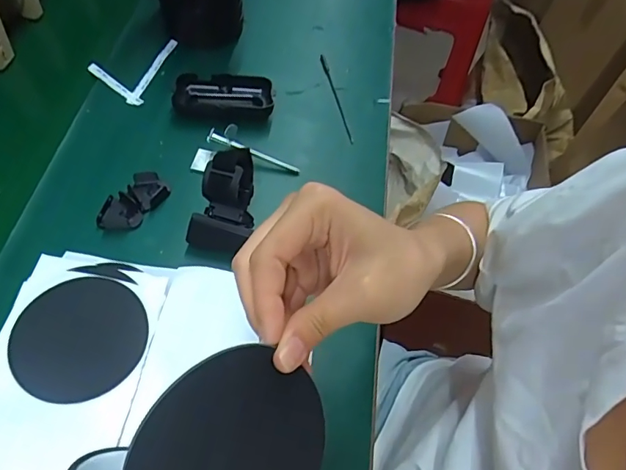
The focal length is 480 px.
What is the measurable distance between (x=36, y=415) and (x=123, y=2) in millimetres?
680

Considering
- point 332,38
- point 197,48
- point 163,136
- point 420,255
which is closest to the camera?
point 420,255

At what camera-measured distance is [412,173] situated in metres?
0.882

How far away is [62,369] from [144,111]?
314mm

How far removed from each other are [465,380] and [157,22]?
0.556m

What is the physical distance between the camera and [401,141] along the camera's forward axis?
0.915 m

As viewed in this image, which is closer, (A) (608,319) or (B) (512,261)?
(A) (608,319)

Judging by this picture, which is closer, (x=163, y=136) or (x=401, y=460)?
(x=401, y=460)

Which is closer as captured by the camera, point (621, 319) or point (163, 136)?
point (621, 319)

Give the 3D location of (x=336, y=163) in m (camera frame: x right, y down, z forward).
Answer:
(0.025, -0.078, 0.527)

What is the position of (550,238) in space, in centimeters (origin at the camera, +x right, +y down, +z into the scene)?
(13.9, 0.2, 29.0)

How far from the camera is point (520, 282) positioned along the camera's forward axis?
32.0cm

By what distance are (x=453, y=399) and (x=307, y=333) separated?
299 millimetres

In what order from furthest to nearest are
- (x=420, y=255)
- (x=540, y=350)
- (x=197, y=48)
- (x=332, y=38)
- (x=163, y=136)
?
(x=332, y=38) > (x=197, y=48) > (x=163, y=136) > (x=540, y=350) > (x=420, y=255)

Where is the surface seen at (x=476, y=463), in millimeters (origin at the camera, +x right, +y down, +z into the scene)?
(121, 169, 364)

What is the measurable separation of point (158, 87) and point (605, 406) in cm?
52.2

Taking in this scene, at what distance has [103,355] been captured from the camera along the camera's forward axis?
1.113 feet

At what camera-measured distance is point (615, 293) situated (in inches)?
10.15

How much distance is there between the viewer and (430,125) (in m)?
1.145

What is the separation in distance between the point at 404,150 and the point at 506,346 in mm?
624

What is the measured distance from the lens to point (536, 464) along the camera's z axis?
0.283 m

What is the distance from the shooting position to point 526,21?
1.272m

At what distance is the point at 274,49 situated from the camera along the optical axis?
957 mm
